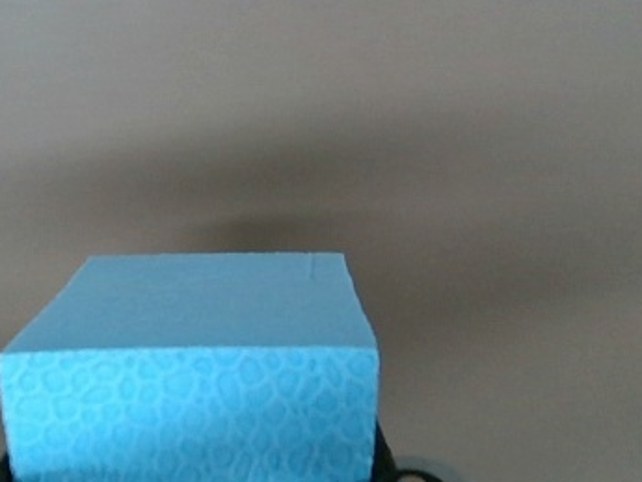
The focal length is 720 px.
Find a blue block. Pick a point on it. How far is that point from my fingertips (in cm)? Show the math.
Where the fingertips would meet: at (209, 416), depth ≈ 16.4 cm
Blue block: at (188, 397), depth ≈ 11.8 cm
Ahead = object depth - fingertip depth = 11.8 - 16.4 = -4.6 cm
Right of the fingertips ≈ 0.0 cm
Down from the fingertips ≈ -2.1 cm
Total distance = √(ahead² + right² + down²) = √((-4.6)² + 0.0² + (-2.1)²) = 5.1 cm
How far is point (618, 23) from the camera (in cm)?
29.0
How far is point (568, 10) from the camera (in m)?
0.286
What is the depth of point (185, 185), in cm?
27.7
